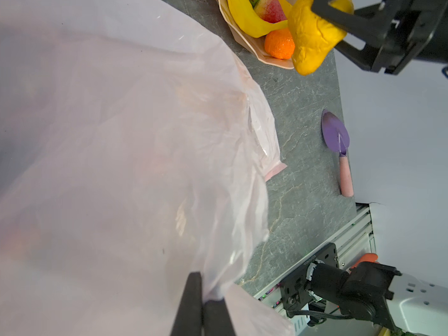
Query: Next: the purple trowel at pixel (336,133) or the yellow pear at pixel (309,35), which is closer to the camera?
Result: the yellow pear
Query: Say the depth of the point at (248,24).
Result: ~0.331 m
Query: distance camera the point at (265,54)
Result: ~0.368 m
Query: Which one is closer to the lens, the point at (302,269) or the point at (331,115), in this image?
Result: the point at (302,269)
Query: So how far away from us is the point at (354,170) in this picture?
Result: ~0.688 m
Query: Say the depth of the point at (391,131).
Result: ~0.600 m
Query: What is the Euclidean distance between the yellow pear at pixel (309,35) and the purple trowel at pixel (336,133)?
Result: ~0.394 m
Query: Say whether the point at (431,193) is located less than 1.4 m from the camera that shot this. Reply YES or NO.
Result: YES
